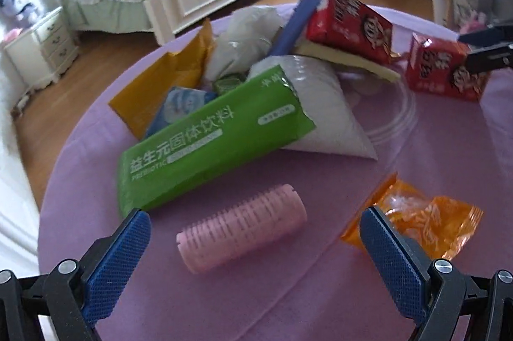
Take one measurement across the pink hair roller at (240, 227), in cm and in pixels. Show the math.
Actual size ≈ 2.9 cm
Edges: (231, 207), (251, 250)
Size in pixels = √((251 - 231)² + (250 - 207)²) = 47 px
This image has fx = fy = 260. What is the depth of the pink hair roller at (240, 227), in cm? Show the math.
Depth = focal length · actual size / size in pixels = 260 · 2.9 / 47 = 16.0 cm
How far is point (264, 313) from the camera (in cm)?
12.4
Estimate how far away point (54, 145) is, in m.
1.25
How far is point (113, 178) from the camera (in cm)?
20.0
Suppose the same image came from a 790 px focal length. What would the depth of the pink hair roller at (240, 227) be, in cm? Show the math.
Depth = focal length · actual size / size in pixels = 790 · 2.9 / 47 = 48.7 cm
